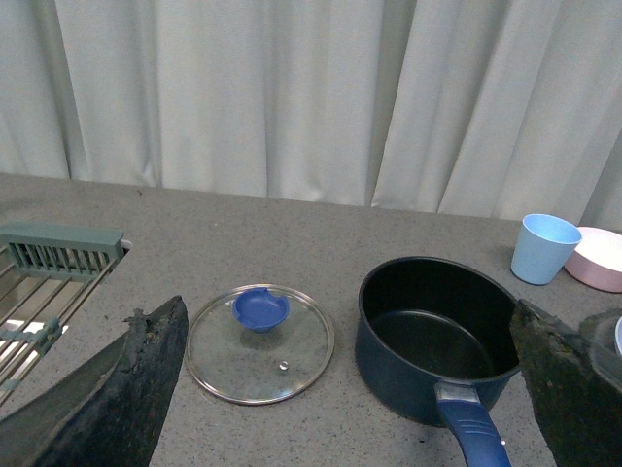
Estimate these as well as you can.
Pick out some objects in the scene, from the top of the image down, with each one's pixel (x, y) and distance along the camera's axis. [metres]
light blue cup: [545, 242]; 0.522 m
pink bowl: [596, 262]; 0.549 m
green dish rack: [48, 271]; 0.614 m
black cooking pot: [434, 344]; 0.447 m
glass pot lid: [237, 364]; 0.413 m

